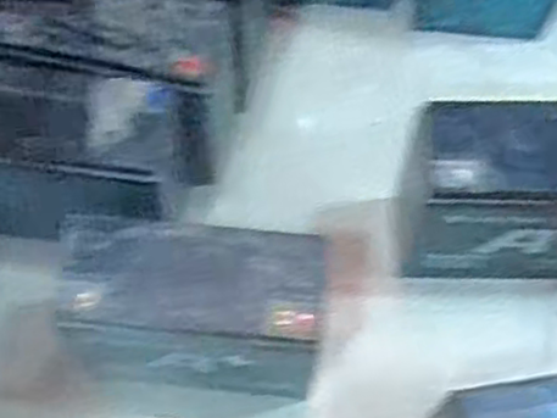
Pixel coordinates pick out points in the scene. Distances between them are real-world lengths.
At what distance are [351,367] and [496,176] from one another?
0.753 ft

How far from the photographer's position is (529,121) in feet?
2.032

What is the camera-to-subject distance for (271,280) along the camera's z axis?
1.913 ft

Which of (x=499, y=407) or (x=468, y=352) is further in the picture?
(x=468, y=352)

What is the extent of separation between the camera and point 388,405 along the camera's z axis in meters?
0.750

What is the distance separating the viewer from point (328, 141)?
84.7 cm

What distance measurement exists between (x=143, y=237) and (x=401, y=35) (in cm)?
38.0

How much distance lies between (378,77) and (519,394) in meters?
0.385

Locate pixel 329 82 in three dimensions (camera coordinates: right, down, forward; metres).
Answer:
(0.048, -0.119, 0.834)

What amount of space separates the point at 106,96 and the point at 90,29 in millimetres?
51

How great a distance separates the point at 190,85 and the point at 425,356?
305mm

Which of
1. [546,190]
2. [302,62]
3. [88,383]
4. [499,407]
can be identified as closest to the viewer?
[499,407]

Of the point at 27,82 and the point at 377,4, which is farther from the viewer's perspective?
the point at 377,4

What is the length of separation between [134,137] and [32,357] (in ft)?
0.760

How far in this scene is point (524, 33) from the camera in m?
0.833

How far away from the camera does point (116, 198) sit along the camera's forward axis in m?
0.715

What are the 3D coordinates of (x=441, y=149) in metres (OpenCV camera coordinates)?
(0.113, -0.041, 0.621)

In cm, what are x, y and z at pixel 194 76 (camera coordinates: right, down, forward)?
(-6.1, -9.6, 64.1)

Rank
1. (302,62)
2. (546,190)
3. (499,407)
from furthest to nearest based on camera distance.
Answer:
(302,62) → (546,190) → (499,407)

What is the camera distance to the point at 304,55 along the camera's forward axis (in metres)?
0.819

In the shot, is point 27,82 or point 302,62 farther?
point 302,62

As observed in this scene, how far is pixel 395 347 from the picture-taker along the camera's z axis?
75.9 cm

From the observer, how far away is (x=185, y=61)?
0.633m
